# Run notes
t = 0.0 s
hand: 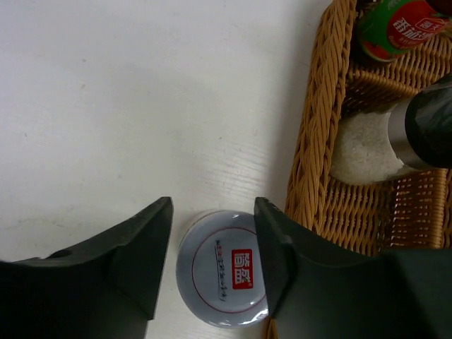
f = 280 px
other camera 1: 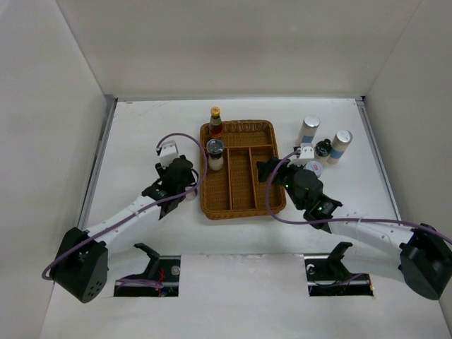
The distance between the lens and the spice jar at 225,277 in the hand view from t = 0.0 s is 5.6 inches.
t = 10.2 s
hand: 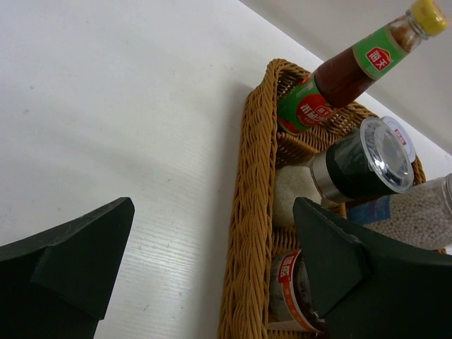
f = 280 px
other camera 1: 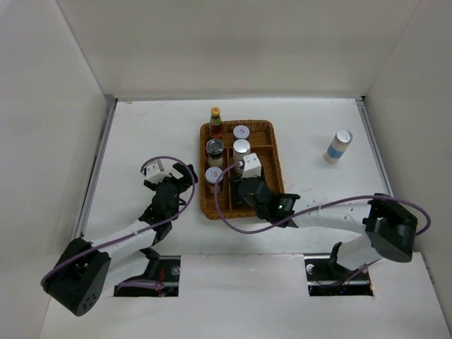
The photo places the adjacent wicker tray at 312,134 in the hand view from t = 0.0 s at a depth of 8.5 inches.
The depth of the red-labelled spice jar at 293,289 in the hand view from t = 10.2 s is 7.7 inches.
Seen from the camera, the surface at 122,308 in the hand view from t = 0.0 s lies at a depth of 3.2 inches.
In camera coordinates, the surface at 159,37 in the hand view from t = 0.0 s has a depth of 10.1 inches.
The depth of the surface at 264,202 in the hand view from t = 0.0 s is 5.3 inches.
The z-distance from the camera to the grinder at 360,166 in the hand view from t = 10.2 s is 7.8 inches.
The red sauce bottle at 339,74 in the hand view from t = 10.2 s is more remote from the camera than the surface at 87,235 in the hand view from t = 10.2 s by 6.7 inches.
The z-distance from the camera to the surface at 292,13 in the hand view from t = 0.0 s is 11.0 inches.
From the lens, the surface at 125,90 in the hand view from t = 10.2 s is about 10.9 inches away.
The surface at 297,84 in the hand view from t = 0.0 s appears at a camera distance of 10.6 inches.
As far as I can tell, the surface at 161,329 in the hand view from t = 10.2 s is 8.2 inches from the camera.
